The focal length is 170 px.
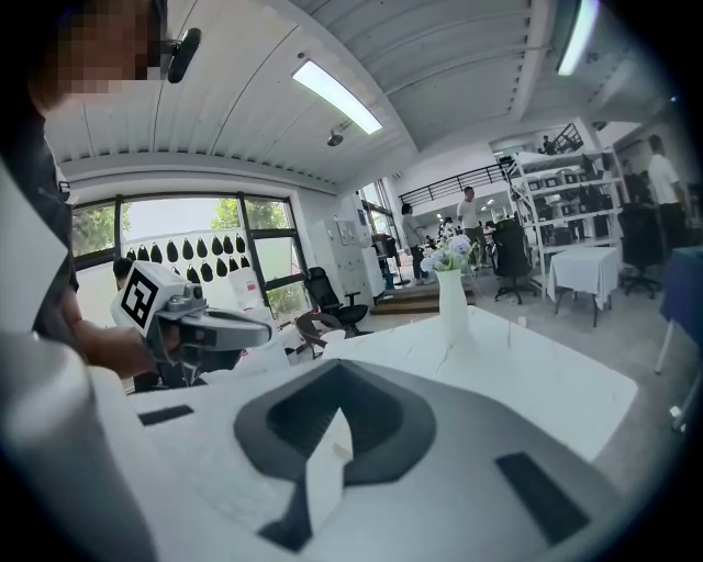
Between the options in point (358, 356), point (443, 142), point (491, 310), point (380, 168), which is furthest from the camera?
point (380, 168)

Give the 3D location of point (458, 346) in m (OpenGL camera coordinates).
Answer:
(0.355, -0.206, -0.430)

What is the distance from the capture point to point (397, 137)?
214.3cm

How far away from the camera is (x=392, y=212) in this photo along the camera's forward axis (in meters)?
4.579

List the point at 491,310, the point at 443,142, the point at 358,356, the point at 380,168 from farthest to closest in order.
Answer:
1. the point at 380,168
2. the point at 443,142
3. the point at 491,310
4. the point at 358,356

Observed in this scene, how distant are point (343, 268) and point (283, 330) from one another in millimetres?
1344

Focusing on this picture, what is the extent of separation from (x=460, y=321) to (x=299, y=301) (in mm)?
2793

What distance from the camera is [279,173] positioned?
2295mm

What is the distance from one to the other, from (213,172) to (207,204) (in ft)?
1.504

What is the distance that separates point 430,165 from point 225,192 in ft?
18.532

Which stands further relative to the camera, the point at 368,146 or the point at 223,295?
the point at 368,146

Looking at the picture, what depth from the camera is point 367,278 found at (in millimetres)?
3217

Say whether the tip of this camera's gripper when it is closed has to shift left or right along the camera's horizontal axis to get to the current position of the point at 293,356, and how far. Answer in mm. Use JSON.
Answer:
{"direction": "left", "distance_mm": 625}

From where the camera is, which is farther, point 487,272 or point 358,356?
point 487,272

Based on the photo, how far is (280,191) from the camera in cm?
255.9

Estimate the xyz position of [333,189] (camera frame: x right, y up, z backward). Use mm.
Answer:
(-222, 2012, -3405)

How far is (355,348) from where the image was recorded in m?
0.626

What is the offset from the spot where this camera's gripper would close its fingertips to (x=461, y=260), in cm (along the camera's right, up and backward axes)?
(33.2, 10.5, -28.9)

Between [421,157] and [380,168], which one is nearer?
[421,157]

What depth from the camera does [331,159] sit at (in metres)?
2.488

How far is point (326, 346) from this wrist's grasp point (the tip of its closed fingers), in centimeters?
64.6

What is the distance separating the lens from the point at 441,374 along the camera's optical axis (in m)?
0.350

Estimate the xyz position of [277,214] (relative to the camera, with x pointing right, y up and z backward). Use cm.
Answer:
(-117.4, 116.2, -272.3)

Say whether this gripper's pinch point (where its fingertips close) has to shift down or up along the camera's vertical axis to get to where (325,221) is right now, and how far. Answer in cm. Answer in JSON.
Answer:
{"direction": "up", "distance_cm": 98.1}

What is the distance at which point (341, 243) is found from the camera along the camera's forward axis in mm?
2741

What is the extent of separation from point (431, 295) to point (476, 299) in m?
0.763

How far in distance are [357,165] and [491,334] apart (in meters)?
3.458
